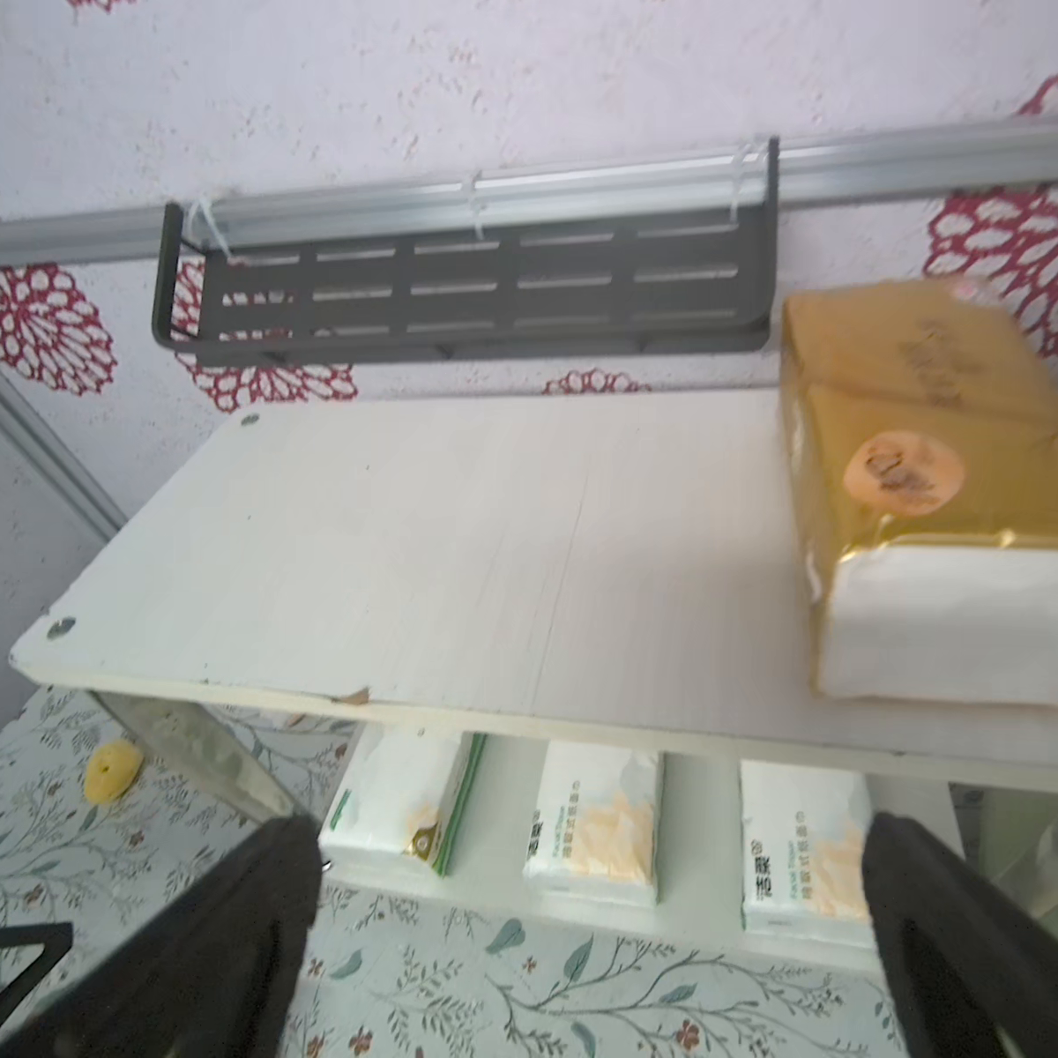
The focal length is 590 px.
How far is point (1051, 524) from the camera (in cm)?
15.1
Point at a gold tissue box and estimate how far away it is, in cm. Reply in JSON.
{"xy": [987, 556], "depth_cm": 15.4}
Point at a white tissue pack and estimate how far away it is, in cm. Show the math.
Pixel: (599, 787)
Edge pixels: (533, 814), (655, 830)
Apparent size = sqrt((655 - 533)^2 + (830 - 814)^2) = 123 px
Real size ≈ 8.6 cm
Distance from the camera = focal length * real size / apparent size = 590 * 8.6 / 123 = 41.3 cm
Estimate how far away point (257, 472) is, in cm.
35.9
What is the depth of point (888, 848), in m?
0.091
